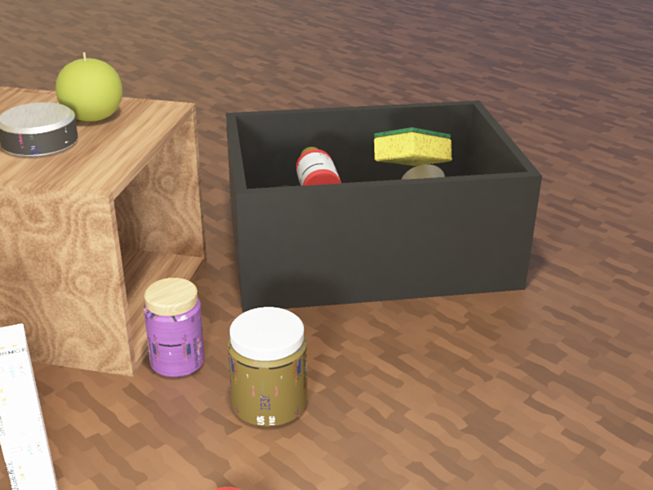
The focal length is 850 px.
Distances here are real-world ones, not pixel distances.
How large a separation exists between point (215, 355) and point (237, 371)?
141 millimetres

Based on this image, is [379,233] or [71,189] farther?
[379,233]

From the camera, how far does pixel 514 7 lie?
236.5cm

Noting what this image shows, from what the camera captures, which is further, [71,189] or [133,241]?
[133,241]

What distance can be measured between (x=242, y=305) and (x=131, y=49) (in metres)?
1.131

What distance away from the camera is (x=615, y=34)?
215.5 cm

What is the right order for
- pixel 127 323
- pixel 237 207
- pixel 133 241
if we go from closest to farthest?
pixel 127 323
pixel 237 207
pixel 133 241

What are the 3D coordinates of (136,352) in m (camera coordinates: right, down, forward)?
(-0.224, 0.127, 1.011)

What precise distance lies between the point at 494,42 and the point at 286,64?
53.1cm

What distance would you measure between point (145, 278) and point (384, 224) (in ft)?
1.095

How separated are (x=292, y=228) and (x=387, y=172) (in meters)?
0.307

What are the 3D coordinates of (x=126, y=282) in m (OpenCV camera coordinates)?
(-0.267, 0.051, 1.139)

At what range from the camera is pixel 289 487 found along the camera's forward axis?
0.843 metres

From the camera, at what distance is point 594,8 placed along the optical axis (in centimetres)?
236.4

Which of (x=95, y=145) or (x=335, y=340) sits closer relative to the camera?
(x=95, y=145)

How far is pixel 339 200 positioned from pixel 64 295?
1.106 ft

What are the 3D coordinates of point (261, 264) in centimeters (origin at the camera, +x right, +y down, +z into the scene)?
(-8.1, 2.4, 106.9)

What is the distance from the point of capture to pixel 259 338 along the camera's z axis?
0.879m

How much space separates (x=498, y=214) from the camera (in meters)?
1.083

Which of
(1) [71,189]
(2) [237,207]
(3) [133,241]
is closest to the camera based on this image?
(1) [71,189]

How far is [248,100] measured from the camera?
1.747 meters

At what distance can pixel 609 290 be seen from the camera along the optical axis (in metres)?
1.151

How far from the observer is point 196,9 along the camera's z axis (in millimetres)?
2327
